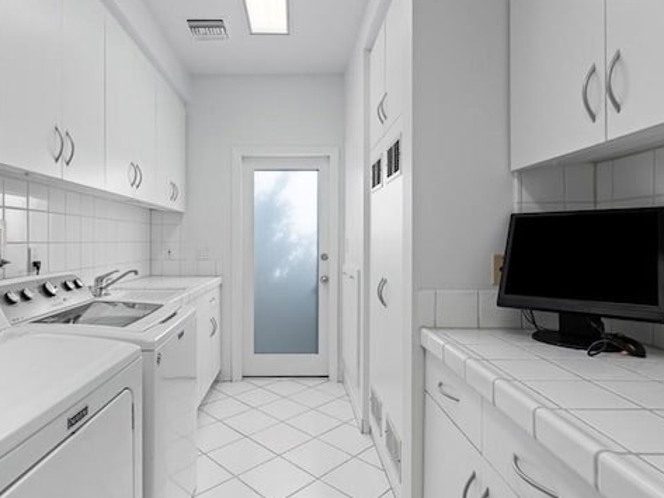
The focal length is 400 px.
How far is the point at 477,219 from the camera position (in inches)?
58.6

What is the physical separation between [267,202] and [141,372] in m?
2.50

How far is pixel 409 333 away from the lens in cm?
149

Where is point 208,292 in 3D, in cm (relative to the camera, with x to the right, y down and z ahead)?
(-93, 32, 289)

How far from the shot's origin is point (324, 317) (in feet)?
11.7

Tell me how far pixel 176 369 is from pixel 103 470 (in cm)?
57

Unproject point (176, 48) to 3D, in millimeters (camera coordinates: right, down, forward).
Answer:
(-1173, -1506, 2802)

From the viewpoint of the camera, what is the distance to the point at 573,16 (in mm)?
1151

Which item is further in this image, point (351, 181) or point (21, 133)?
point (351, 181)

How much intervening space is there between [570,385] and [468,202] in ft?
2.37

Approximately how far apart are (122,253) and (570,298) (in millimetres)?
2592

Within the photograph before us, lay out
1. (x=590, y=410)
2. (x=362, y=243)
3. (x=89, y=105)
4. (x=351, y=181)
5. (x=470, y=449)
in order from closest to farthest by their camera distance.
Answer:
1. (x=590, y=410)
2. (x=470, y=449)
3. (x=89, y=105)
4. (x=362, y=243)
5. (x=351, y=181)

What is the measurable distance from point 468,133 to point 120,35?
71.9 inches

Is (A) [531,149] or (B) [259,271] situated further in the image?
(B) [259,271]

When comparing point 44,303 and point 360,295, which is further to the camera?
point 360,295

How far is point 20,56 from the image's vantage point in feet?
3.81

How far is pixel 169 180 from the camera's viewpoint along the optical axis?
111 inches

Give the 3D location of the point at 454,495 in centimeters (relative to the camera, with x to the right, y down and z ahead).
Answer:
(34, 71, 122)

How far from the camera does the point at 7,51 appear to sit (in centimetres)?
110

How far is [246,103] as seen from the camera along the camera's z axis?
11.0 feet

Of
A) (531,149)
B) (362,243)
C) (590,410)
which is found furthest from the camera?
(362,243)

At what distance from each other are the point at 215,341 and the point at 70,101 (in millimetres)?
2106

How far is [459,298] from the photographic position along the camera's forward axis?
148cm
